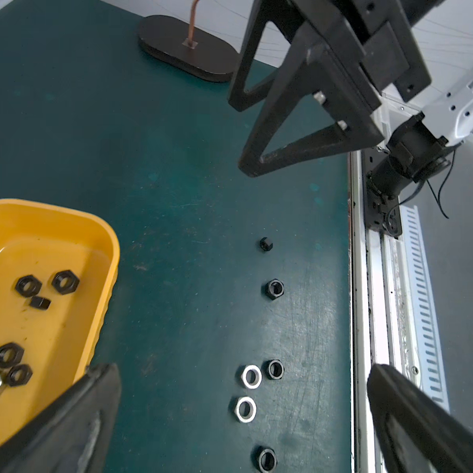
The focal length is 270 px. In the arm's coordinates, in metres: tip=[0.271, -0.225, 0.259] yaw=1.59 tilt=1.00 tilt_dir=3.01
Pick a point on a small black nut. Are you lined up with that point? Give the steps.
Small black nut: pixel (7, 357)
Spot straight below the gripper: (193, 385)
Gap right in the image: about -0.194 m
Gap up in the image: about 0.024 m
Image right, in the arm's axes = (cos(yaw), sin(yaw)) = (cos(1.59), sin(1.59)) = (-0.019, 1.000)
Image up, in the arm's axes = (-sin(yaw), cos(yaw)) = (-1.000, -0.019)
Move = gap right * image right + gap up * image up = -0.194 * (-0.019, 1.000) + 0.024 * (-1.000, -0.019) = (-0.020, -0.194) m
New position = tip + move = (0.271, -0.225) + (-0.020, -0.194) = (0.251, -0.419) m
Distance to move = sqrt((-0.020)^2 + (-0.194)^2) = 0.195 m
Lined up (within 0.02 m)? 0.195 >= 0.02, so no
